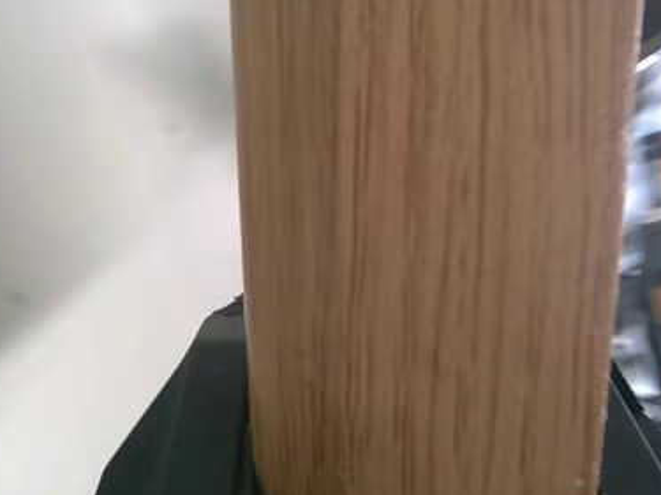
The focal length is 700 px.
> Which of the spot at pixel [44, 346] and the spot at pixel [141, 444] is at the front, depth-wise? Reply in plain English.
Pretty sure it's the spot at pixel [141, 444].
> Is the separation between the spot at pixel [459, 430] and the camera under 2.7cm? Yes or no?
No
> What is the depth value of the spot at pixel [265, 460]? Reply in plain English.
I'd say 6.1cm.
> How far is the spot at pixel [462, 122] from where the picture was taken? Reply in plain English.
5.5cm from the camera.
> how far away is the spot at pixel [379, 132] from the camera in this shot
Reply in plain English.
It's roughly 5.5cm from the lens.
